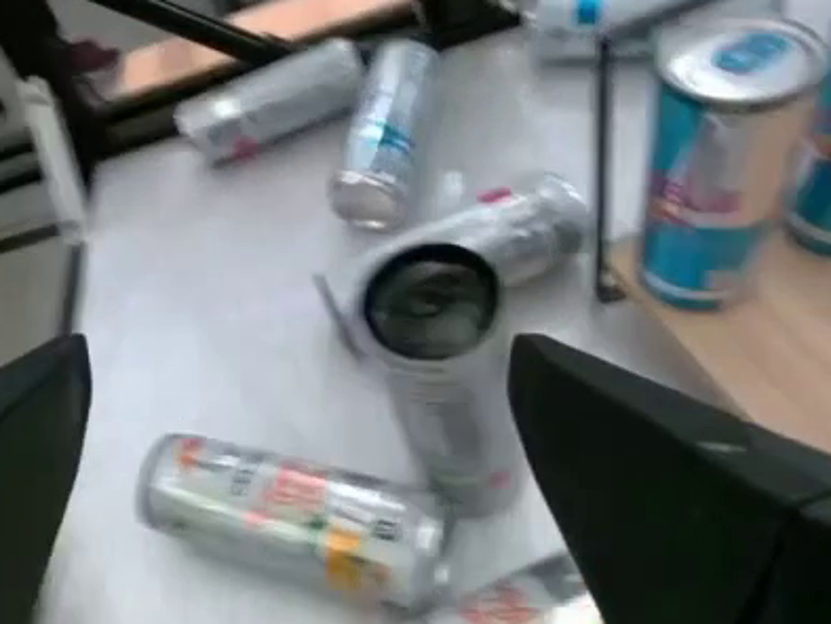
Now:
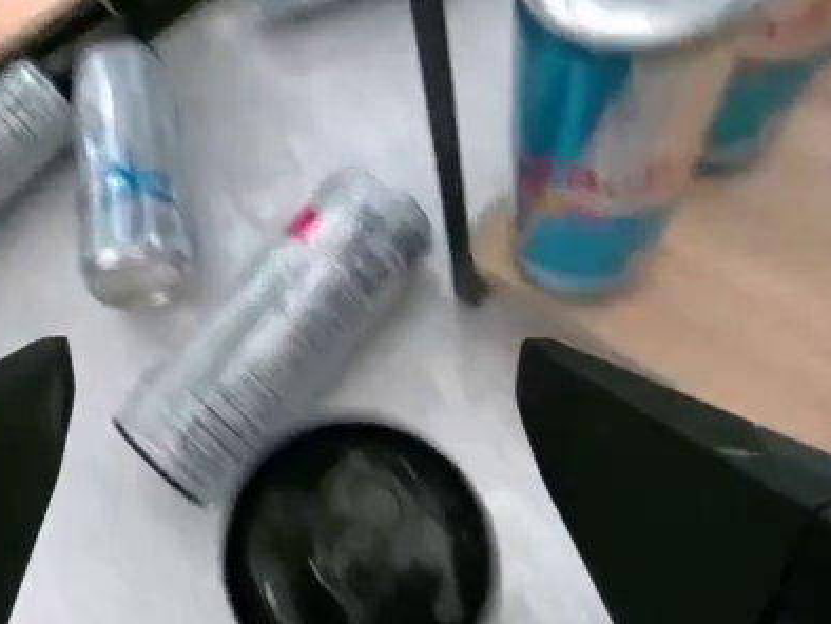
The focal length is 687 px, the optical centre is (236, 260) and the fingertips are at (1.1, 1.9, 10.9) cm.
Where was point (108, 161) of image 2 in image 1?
[374, 117]
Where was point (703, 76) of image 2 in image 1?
[771, 137]
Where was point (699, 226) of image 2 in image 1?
[788, 281]
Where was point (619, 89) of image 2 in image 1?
[705, 130]
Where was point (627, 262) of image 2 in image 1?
[707, 280]
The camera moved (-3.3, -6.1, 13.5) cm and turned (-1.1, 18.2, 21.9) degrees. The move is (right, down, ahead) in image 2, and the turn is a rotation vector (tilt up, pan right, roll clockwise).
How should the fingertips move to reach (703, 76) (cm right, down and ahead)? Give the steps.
In image 1: (771, 137)
Lens distortion: small
Corrected for the turn = (771, 137) rotated by (1.1, -18.2, -21.9) degrees = (419, 18)
Disparity in x = 419 − 703 = -284 px
Pixels from centre = 419 − 236 = 183 px
Depth = (focal length × move right − pixels from centre × move ahead) ÷ disparity = (687 × (-3.3) − 183 × 13.5) ÷ (-284) = (-2267.1 − 2470.5) ÷ (-284) = -4737.6 ÷ (-284) = 16.7 cm
Right of the camera ≈ 11.5 cm
Down from the camera ≈ -4.5 cm
From the fingertips = (right, down, depth) − fingertips = (11.5, -4.5, 16.7) − (1.1, 1.9, 10.9) = (10.4, -6.4, 5.8) cm
Between the fingers? no
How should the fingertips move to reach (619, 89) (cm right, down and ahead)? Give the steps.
In image 1: (705, 130)
Lens distortion: small
Corrected for the turn = (705, 130) rotated by (1.1, -18.2, -21.9) degrees = (370, 27)
Disparity in x = 370 − 619 = -249 px
Pixels from centre = 370 − 236 = 134 px
Depth = (focal length × move right − pixels from centre × move ahead) ÷ disparity = (687 × (-3.3) − 134 × 13.5) ÷ (-249) = (-2267.1 − 1809) ÷ (-249) = -4076.1 ÷ (-249) = 16.4 cm
Right of the camera = (x − centre x) × depth ÷ focal length = (619 − 236) × 16.4 ÷ 687 = 9.1 cm
Down from the camera = (y − centre y) × depth ÷ focal length = (89 − 260) × 16.4 ÷ 687 = -4.1 cm
From the fingertips = (right, down, depth) − fingertips = (9.1, -4.1, 16.4) − (1.1, 1.9, 10.9) = (8.0, -6.0, 5.5) cm
Between the fingers? no
